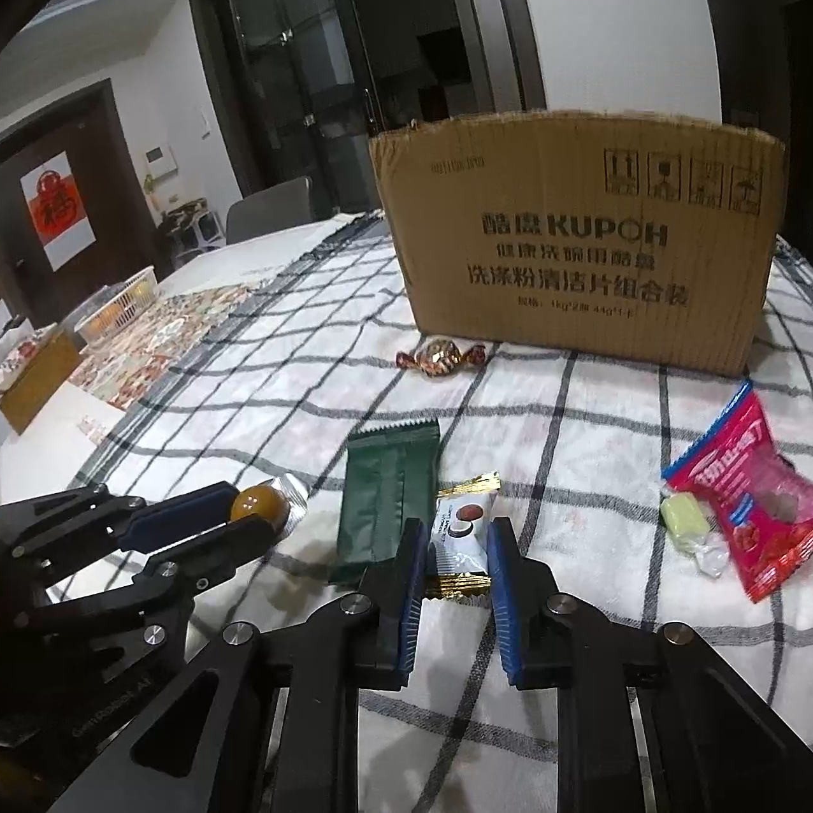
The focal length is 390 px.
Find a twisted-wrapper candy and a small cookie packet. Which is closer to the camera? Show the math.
Twisted-wrapper candy: at (441, 358), depth: about 24.5 cm
Small cookie packet: at (460, 527), depth: about 13.0 cm
Compare the depths: 13.0 < 24.5
Closer to the camera: small cookie packet
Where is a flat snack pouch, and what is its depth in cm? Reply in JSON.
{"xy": [390, 495], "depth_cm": 18.0}
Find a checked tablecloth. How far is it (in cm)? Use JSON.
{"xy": [610, 431], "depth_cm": 19.6}
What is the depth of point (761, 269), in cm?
14.7
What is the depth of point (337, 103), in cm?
122.5
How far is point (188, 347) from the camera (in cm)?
39.8
